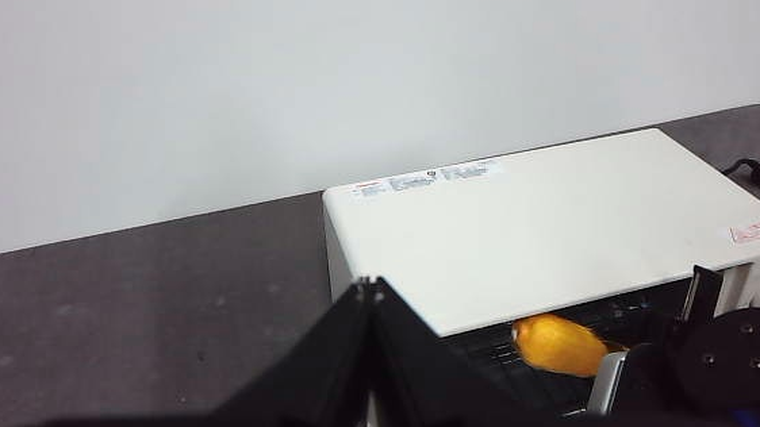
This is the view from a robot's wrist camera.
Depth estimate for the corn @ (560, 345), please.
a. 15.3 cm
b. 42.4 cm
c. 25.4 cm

b

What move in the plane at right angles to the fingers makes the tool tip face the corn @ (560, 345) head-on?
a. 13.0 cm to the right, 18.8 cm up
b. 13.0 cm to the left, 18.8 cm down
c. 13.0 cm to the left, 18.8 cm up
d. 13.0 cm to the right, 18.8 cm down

d

